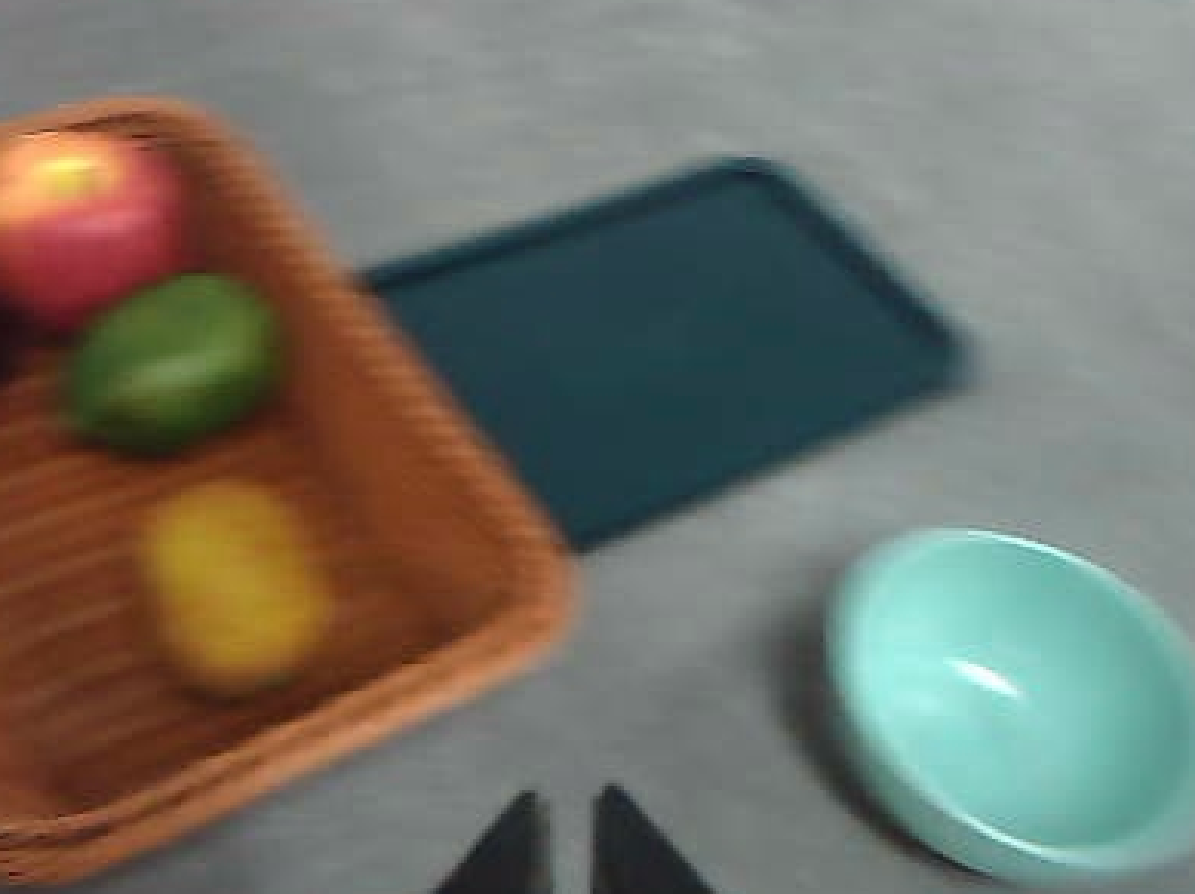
How far apart, point to point, are the bowl at pixel [1036, 723] and the red fruit at pixel [75, 216]? Use meters.
=> 0.376 m.
Measure longest side of the green fruit at pixel [176, 357]. Use meters.
=> 0.078 m.
Give me the width of the green fruit at pixel [176, 357], please. Use meters.
=> 0.053 m.
